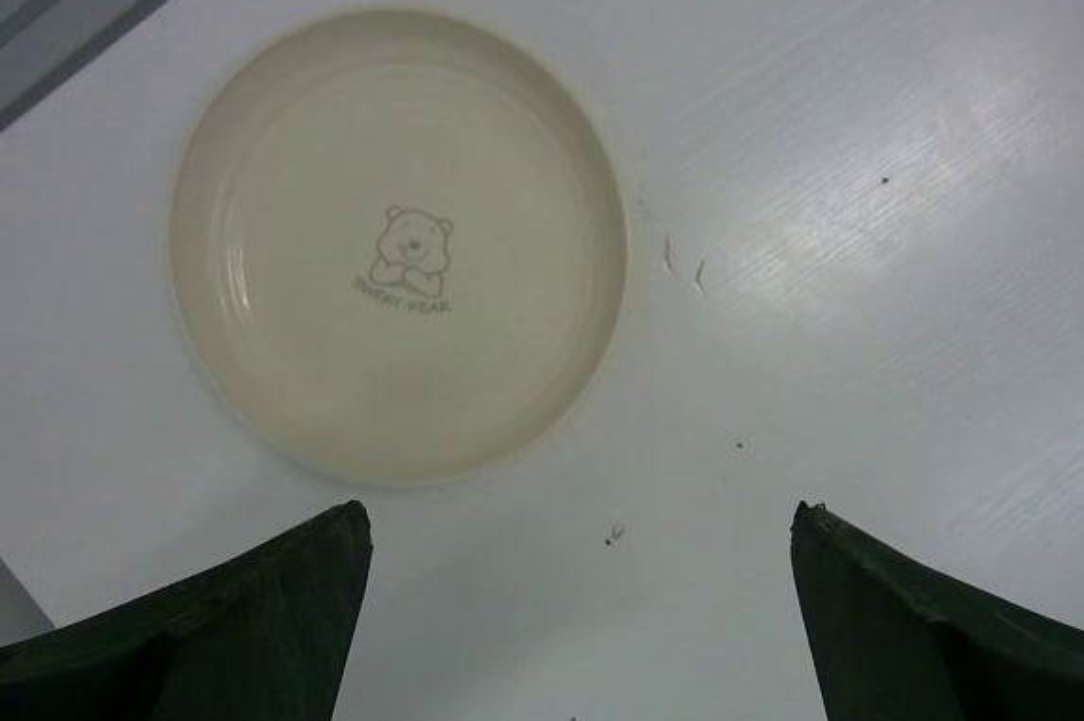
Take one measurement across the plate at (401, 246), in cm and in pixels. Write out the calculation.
True span ~ 19.6 cm
Edge pixels: (170, 247), (626, 247)
Apparent span = 626 - 170 = 456 px
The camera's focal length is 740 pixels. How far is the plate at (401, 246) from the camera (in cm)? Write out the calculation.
Depth = focal length * true span / apparent span = 740 * 19.6 / 456 = 31.8 cm
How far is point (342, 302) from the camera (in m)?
0.332
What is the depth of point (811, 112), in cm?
32.1
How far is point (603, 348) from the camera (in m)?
0.323
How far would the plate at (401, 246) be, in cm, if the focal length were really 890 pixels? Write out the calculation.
Depth = focal length * true span / apparent span = 890 * 19.6 / 456 = 38.3 cm
